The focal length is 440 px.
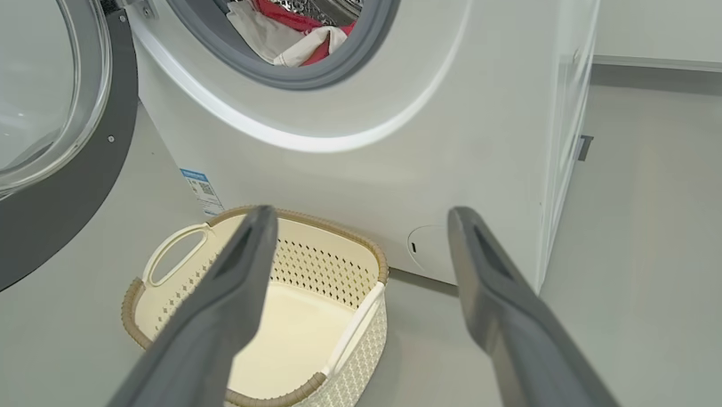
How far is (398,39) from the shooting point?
42.9 centimetres

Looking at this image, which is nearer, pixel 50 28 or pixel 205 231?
pixel 50 28

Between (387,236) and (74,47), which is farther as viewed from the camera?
(387,236)

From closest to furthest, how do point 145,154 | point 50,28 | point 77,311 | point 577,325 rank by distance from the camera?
1. point 50,28
2. point 577,325
3. point 77,311
4. point 145,154

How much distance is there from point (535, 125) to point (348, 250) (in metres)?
0.269

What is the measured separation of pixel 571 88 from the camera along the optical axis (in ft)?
1.509

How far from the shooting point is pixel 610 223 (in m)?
0.672

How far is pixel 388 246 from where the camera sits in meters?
0.609

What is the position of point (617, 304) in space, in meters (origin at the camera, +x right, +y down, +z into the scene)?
(0.328, 0.129, 0.564)

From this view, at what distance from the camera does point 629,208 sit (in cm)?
68.9

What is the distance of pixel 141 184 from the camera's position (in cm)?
99.8

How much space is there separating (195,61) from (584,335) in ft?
2.006

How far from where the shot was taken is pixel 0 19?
41.8 cm

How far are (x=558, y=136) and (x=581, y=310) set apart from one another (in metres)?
0.248

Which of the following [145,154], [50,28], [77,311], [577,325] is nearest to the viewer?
[50,28]

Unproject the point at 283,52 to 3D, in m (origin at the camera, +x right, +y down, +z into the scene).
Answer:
(-0.092, -0.177, 0.514)

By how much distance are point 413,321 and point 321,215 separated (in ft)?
0.646

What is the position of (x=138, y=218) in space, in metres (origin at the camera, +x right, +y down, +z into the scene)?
(-0.467, 0.031, 0.893)

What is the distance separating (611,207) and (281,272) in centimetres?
52.6

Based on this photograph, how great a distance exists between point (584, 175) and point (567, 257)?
20.1 cm

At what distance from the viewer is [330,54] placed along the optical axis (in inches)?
18.69

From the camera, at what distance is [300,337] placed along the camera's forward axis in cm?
59.0

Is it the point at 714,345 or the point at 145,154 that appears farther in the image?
the point at 145,154
